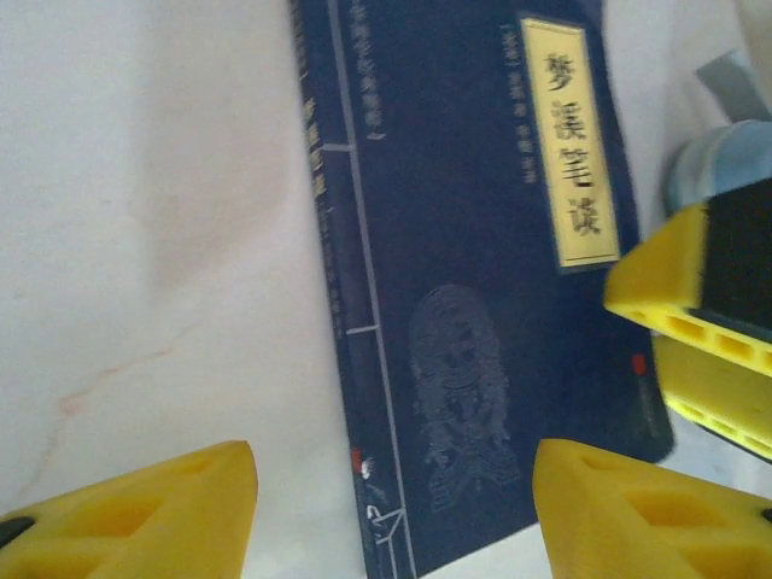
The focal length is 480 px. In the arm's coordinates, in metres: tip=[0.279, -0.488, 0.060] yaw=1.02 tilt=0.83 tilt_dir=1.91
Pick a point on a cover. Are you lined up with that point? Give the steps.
Cover: pixel (483, 302)
Spot straight below the gripper: (316, 443)
Error right in the image ≈ 0.051 m
Error up in the image ≈ 0.039 m
Image right, in the arm's axes = (cos(yaw), sin(yaw)) = (cos(1.02), sin(1.02)) = (0.523, 0.852)
Image up, in the arm's axes = (-sin(yaw), cos(yaw)) = (-0.852, 0.523)
Move = error right × image right + error up × image up = 0.051 × (0.523, 0.852) + 0.039 × (-0.852, 0.523) = (-0.007, 0.064) m
Target = tip + move = (0.279, -0.488) + (-0.007, 0.064) = (0.272, -0.424) m
Distance to move = √((-0.007)² + 0.064²) = 0.064 m
Lined up (within 0.02 m)? 0.064 ≥ 0.02, so no
